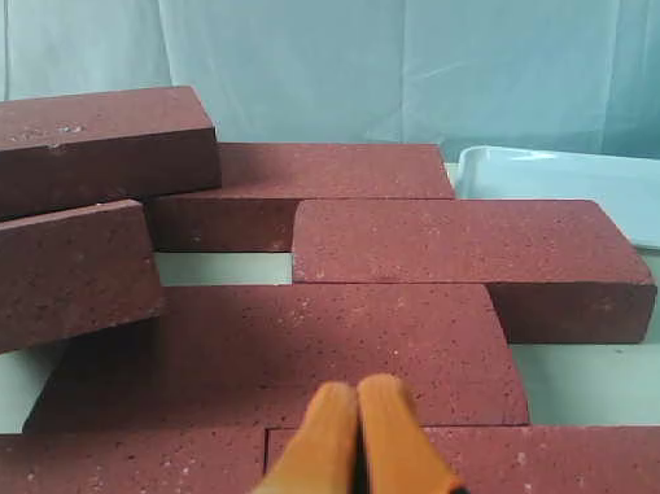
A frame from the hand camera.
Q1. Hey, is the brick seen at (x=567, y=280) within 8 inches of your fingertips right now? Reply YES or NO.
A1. NO.

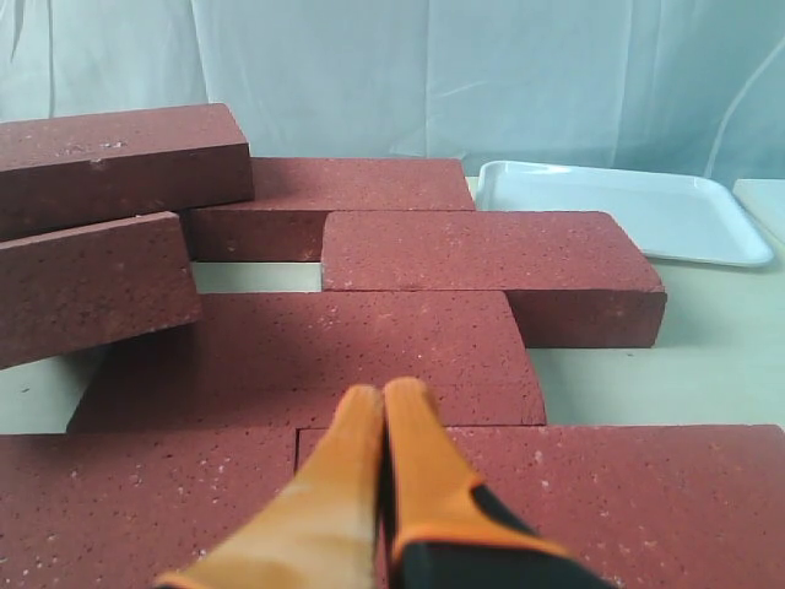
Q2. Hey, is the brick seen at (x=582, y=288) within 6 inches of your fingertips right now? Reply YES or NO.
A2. NO.

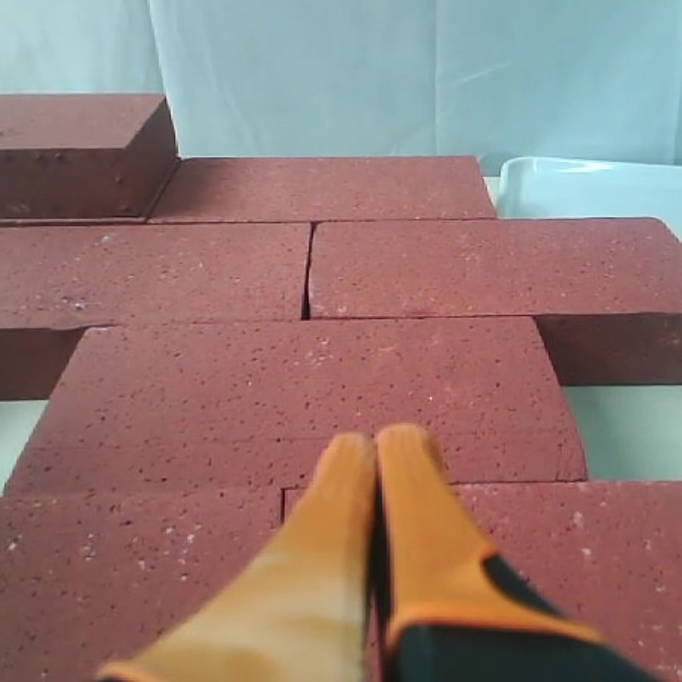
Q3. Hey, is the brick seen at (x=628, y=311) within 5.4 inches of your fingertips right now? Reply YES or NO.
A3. NO.

